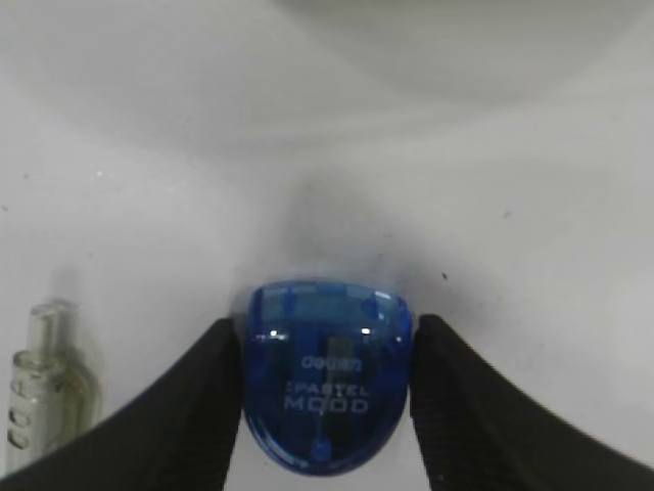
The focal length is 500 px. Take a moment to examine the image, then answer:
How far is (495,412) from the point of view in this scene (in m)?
0.08

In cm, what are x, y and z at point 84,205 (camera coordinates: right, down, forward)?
(-5.7, -0.5, 11.7)

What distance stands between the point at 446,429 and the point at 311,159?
6.5 centimetres

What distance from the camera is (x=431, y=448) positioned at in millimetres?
104

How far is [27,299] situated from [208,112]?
0.200 feet

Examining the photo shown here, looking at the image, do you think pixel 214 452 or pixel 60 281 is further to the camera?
pixel 60 281

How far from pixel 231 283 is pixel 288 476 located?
51 mm

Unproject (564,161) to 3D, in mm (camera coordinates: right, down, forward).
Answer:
(57, -16, 123)

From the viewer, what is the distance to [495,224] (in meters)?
0.12

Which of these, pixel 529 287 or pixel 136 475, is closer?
pixel 136 475

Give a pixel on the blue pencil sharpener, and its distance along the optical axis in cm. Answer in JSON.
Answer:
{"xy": [324, 393], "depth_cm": 10.6}

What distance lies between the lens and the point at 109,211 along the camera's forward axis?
117mm

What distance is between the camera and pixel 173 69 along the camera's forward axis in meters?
0.12

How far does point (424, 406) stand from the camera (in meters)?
0.11

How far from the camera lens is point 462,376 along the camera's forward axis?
88 millimetres

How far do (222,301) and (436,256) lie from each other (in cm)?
5.3

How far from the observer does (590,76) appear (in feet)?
0.40
